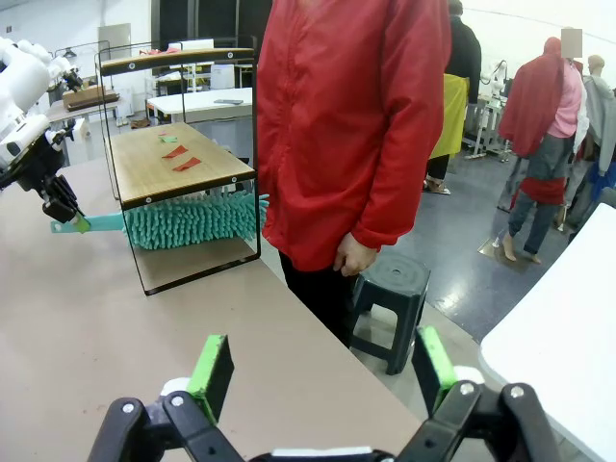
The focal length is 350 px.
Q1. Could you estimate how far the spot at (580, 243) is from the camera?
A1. 28.1 in

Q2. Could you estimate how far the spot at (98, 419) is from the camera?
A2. 12.3 in

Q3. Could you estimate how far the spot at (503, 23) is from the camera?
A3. 170.9 in

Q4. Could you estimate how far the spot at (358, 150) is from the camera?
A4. 23.7 in

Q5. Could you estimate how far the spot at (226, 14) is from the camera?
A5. 221.3 in

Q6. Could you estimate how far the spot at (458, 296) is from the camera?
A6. 72.8 in

